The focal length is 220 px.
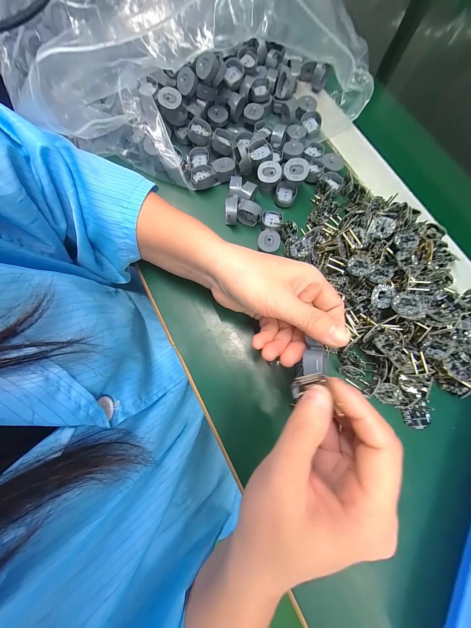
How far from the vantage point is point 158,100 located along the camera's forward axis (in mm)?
265

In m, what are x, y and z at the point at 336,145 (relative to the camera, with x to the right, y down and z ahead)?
(0.138, -0.231, 0.302)

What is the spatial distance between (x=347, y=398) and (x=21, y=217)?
9.95 inches

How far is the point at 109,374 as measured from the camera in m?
0.173

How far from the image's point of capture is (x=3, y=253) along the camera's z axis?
16.2 centimetres

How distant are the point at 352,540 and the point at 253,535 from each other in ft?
0.161

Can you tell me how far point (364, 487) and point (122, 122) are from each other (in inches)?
15.71

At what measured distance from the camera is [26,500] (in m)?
0.122

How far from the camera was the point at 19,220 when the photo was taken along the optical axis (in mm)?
164

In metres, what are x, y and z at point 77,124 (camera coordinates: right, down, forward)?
(-0.200, -0.241, 0.280)

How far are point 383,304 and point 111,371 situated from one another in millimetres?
259

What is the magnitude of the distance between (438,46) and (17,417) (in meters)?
1.021

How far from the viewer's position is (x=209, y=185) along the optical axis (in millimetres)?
278

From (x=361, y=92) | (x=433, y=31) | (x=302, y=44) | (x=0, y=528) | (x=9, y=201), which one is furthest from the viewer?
(x=433, y=31)

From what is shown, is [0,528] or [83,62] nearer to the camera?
[0,528]

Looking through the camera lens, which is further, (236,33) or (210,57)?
(210,57)

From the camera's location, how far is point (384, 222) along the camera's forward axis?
237 mm

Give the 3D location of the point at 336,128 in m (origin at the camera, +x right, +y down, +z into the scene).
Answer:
(0.138, -0.254, 0.302)

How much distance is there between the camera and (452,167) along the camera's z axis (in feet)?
2.478

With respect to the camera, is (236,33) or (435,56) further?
(435,56)

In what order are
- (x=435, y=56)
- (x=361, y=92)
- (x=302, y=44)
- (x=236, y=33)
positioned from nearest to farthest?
1. (x=236, y=33)
2. (x=302, y=44)
3. (x=361, y=92)
4. (x=435, y=56)

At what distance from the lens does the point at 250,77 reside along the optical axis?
29.1 cm

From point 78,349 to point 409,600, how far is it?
0.347m
